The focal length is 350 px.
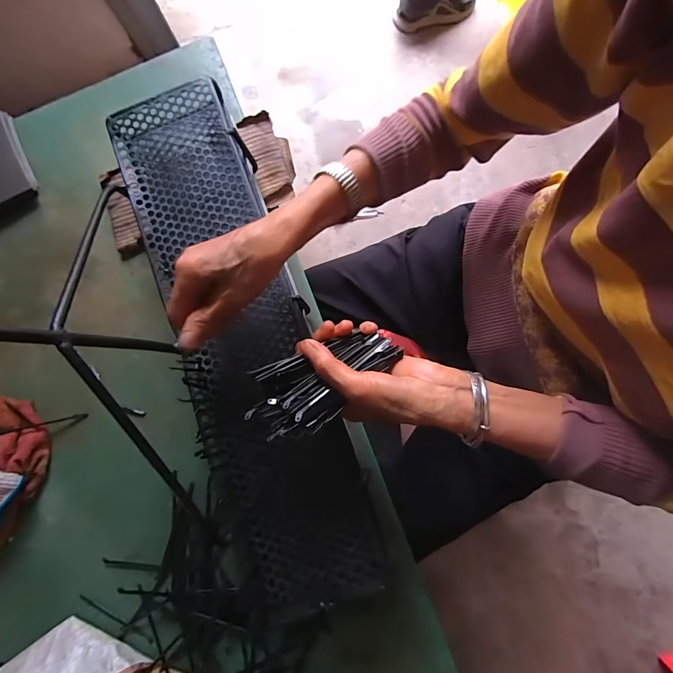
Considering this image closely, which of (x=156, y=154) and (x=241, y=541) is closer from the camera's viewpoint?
(x=241, y=541)

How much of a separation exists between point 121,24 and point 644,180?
1.586m

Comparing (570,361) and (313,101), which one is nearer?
(570,361)

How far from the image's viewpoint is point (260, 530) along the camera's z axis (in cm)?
37.0

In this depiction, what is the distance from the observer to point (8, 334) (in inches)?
9.01

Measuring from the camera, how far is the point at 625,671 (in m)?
0.877

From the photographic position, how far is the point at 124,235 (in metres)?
0.509

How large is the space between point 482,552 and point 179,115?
3.847 ft

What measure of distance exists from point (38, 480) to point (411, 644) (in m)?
0.516

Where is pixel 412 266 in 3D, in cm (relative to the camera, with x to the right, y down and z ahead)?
(11.2, -10.3, 51.9)

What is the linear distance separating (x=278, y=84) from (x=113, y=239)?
1043 mm

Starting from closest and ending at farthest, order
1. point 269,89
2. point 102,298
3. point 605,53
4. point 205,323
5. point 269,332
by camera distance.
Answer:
1. point 605,53
2. point 205,323
3. point 269,332
4. point 102,298
5. point 269,89

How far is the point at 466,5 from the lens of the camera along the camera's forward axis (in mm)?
1199

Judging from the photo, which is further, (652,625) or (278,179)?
(652,625)

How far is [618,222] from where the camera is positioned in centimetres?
21.6

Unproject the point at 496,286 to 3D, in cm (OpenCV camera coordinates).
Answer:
(18.4, -5.7, 40.6)

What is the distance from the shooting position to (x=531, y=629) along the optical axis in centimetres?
92.7

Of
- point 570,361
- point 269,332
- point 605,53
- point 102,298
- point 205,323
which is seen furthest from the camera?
point 102,298

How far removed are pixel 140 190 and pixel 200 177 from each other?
0.079 metres

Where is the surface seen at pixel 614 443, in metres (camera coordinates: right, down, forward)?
(0.220, 0.085, 0.280)

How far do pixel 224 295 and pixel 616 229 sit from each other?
0.919 feet

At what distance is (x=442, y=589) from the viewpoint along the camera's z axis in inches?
37.20

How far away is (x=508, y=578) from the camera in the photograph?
0.953 m
